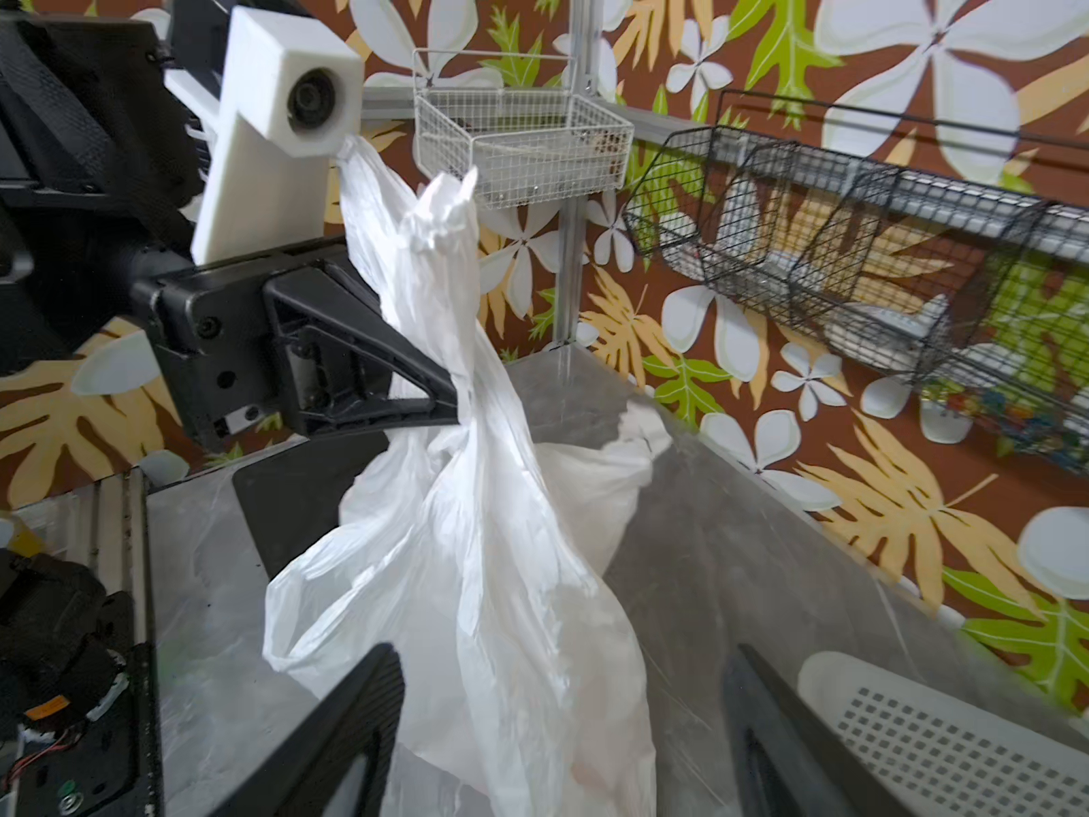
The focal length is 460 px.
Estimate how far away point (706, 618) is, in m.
0.52
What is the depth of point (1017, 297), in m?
0.41
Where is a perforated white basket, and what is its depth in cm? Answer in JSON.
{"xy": [528, 129], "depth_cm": 70.6}
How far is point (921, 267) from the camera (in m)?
0.46
